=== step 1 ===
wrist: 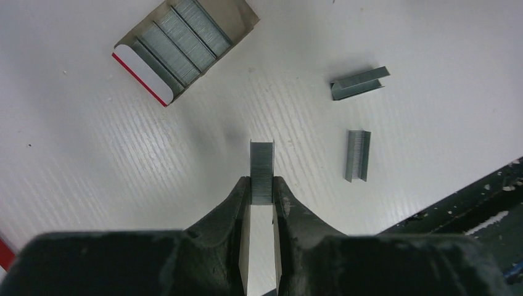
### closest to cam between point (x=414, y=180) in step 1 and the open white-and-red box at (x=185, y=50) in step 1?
The open white-and-red box at (x=185, y=50) in step 1

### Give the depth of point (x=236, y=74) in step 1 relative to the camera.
16.4 centimeters

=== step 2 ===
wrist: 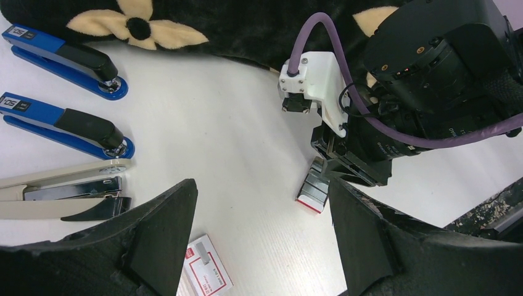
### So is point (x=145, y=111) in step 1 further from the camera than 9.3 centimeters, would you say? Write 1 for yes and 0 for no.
1

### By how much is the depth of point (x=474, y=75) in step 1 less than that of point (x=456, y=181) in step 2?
24.5 centimeters

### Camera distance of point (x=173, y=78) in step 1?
15.2 centimeters

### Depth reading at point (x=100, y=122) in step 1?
15.1 centimeters

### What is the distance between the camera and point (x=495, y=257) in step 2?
4.5 centimeters

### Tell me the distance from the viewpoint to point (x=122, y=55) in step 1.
13.8 centimeters

